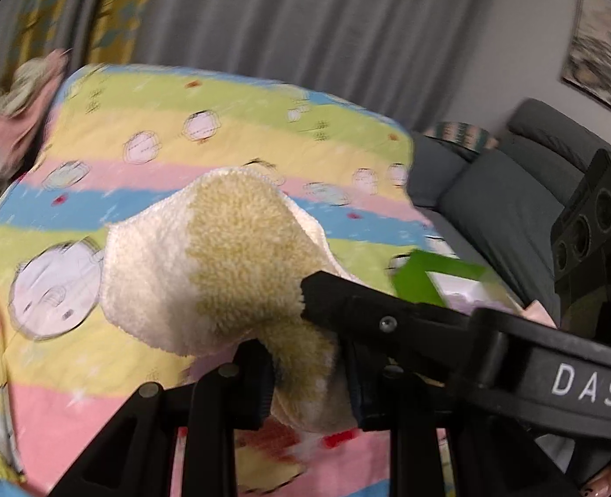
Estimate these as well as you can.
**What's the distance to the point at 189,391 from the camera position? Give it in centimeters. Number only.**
6.9

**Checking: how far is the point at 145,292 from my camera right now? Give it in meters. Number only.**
0.085

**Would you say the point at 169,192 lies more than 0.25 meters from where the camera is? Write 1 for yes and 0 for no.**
1

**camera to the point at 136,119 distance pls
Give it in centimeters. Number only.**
45.1

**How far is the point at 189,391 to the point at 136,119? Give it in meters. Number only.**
0.600

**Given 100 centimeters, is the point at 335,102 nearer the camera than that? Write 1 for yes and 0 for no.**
1

